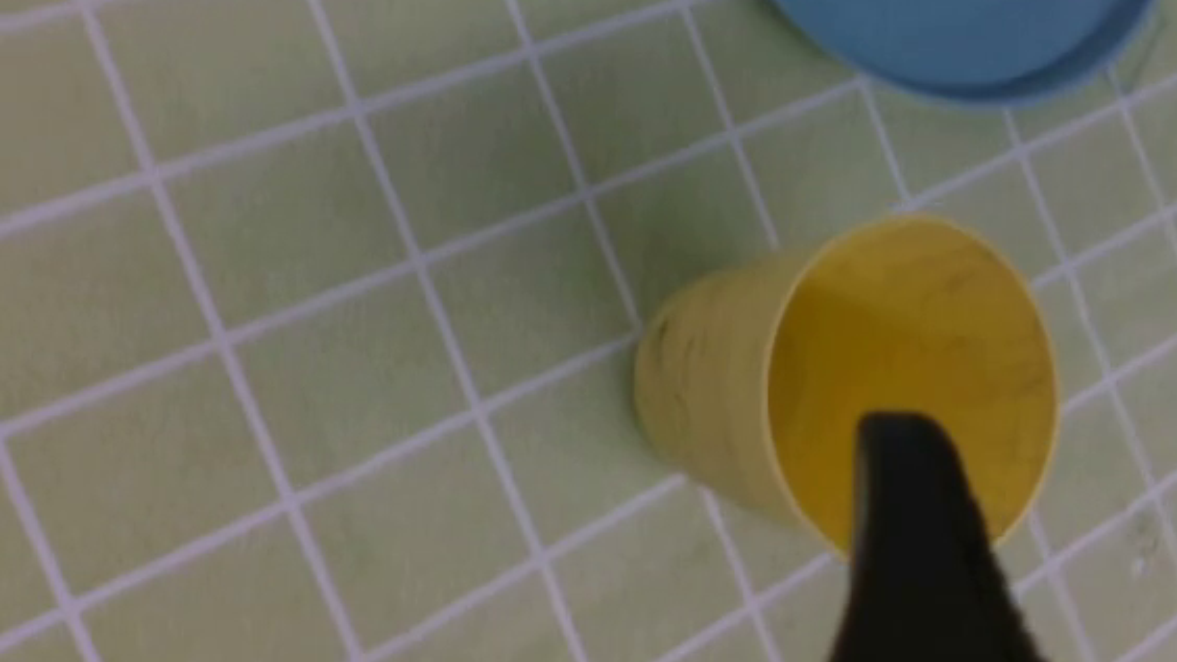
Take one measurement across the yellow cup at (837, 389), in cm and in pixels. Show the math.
True span ≈ 10.2 cm
Edges: (639, 412), (1051, 366)
Apparent span = sqrt((1051 - 639)^2 + (412 - 366)^2) = 415 px
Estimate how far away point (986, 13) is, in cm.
39.9
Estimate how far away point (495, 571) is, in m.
0.312
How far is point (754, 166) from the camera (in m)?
0.359
